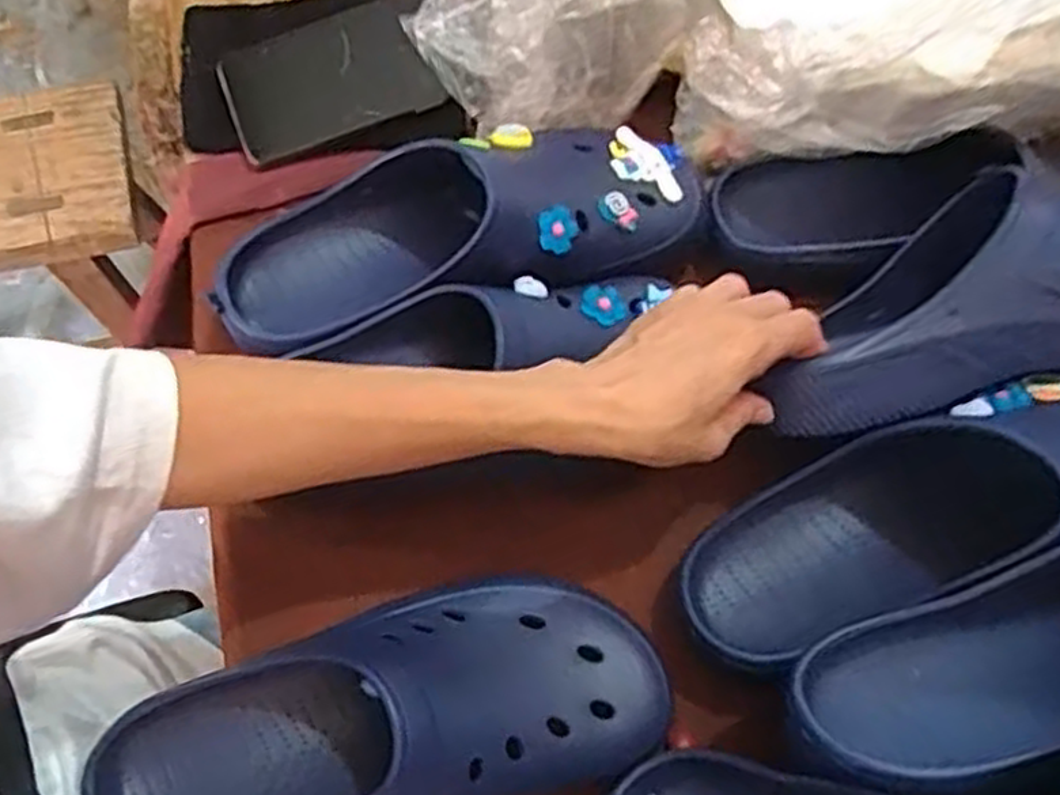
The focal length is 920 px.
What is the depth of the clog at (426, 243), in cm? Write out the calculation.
Edges: (214, 287), (694, 172)
Physical span ≈ 28.3 cm
Span in the image = √((694 − 214)² + (287 − 172)²) = 494 px
Distance from the camera = focal length × physical span ÷ span in the image = 920 × 28.3 ÷ 494 = 52.7 cm
